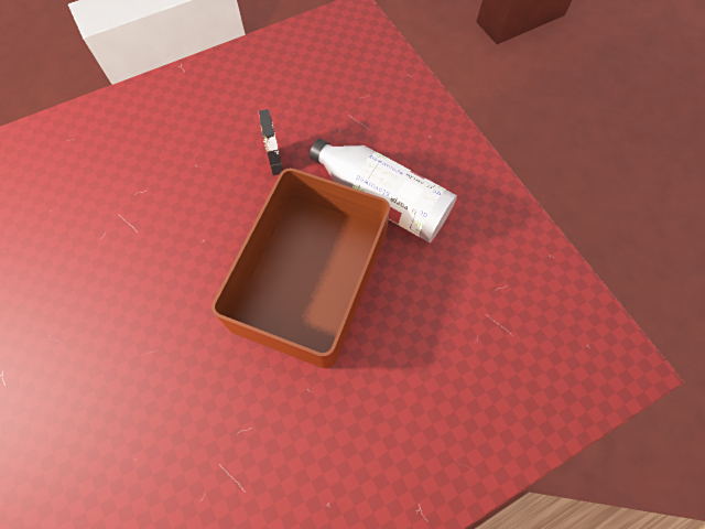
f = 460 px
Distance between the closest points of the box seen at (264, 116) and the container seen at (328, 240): 1.6 inches
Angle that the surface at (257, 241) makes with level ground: 90°
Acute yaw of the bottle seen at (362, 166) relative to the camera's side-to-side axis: 33°
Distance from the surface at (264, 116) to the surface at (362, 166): 5.4 inches
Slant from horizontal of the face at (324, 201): 89°
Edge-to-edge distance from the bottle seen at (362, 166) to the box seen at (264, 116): 1.5 inches
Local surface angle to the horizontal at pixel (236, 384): 0°
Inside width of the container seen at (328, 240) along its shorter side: 5.2 inches
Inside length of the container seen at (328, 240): 7.6 inches
